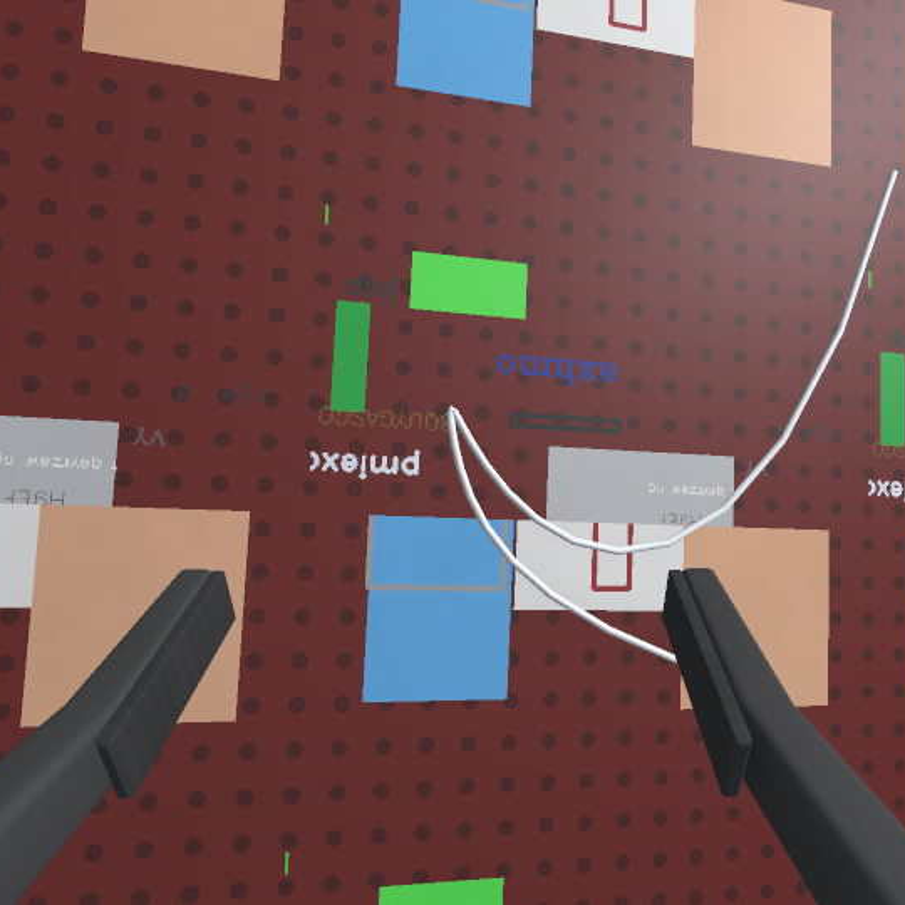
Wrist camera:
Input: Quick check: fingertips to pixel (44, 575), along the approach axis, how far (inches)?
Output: 3.3
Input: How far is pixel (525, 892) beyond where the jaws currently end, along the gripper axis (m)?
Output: 0.050
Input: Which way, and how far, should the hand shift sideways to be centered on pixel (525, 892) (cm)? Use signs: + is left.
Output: -1.8
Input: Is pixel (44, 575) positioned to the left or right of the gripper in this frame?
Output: left
